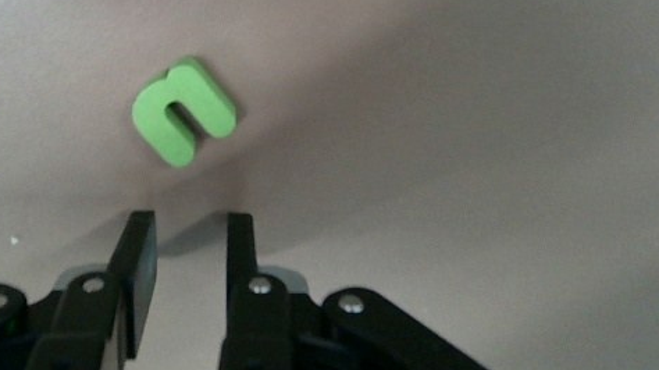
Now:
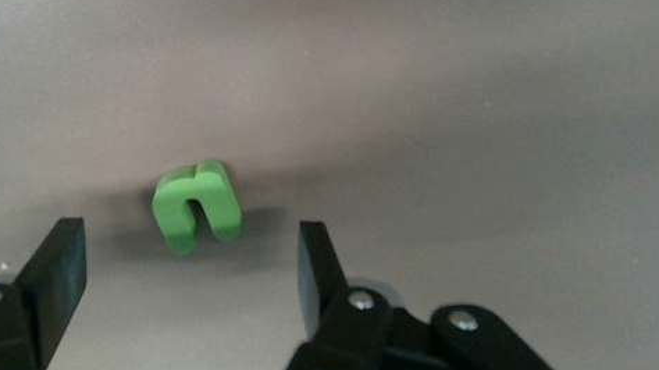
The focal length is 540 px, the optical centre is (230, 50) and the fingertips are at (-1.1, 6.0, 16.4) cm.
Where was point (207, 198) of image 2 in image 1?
[190, 97]
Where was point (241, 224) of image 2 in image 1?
[238, 119]
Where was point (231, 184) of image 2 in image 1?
[212, 77]
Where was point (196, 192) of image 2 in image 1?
[175, 93]
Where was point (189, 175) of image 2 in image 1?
[162, 77]
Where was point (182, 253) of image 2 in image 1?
[181, 164]
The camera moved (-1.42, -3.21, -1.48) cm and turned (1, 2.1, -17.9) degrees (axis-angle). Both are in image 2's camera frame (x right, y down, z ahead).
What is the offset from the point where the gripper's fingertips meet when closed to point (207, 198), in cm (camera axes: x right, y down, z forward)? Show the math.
Same point in image 1: (190, 97)
Lens distortion: small
With the camera's turn undone = (190, 97) rotated by (-1, -2.1, 17.9) degrees = (156, 89)
Parallax in y = 89 - 198 = -109 px
Pixels from centre = 89 - 50 = 39 px
Depth = (focal length · move down - pixels from centre · move ahead) / parallax = (540 · (-3.21) - 39 · (-1.48)) / (-109) = (-1733.4 - (-57.72)) / (-109) = -1675.68 / (-109) = 15.4 cm
Right of the camera = (x - centre x) · depth / focal length = (207 - 230) · 15.4 / 540 = -0.7 cm
Down from the camera = (y - centre y) · depth / focal length = (198 - 50) · 15.4 / 540 = 4.2 cm
Offset = (right, down, depth) - fingertips = (-0.7, 4.2, 15.4) - (-1.1, 6.0, 16.4) = (0.4, -1.8, -1.0) cm
Between the fingers? no
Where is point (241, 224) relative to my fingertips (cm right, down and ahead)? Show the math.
Same point in image 1: (238, 119)
Lens distortion: small
With the camera's turn undone = (238, 119) rotated by (-1, -2.1, 17.9) degrees = (195, 125)
Parallax in y = 125 - 224 = -99 px
Pixels from centre = 125 - 50 = 75 px
Depth = (focal length · move down - pixels from centre · move ahead) / parallax = (540 · (-3.21) - 75 · (-1.48)) / (-99) = (-1733.4 - (-111)) / (-99) = -1622.4 / (-99) = 16.4 cm
Right of the camera = (x - centre x) · depth / focal length = (241 - 230) · 16.4 / 540 = 0.3 cm
Down from the camera = (y - centre y) · depth / focal length = (224 - 50) · 16.4 / 540 = 5.3 cm
Offset = (right, down, depth) - fingertips = (0.3, 5.3, 16.4) - (-1.1, 6.0, 16.4) = (1.4, -0.7, 0.0) cm
Between the fingers? yes
